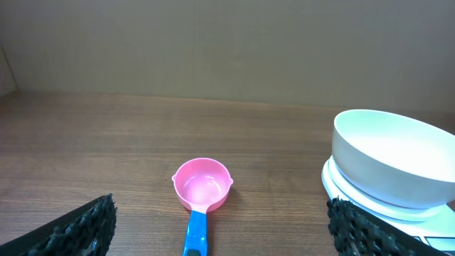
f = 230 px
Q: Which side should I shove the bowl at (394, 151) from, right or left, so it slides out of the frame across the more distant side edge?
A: right
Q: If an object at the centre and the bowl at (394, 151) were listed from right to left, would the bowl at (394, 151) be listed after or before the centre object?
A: before
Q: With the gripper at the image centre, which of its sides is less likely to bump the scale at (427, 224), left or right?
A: left
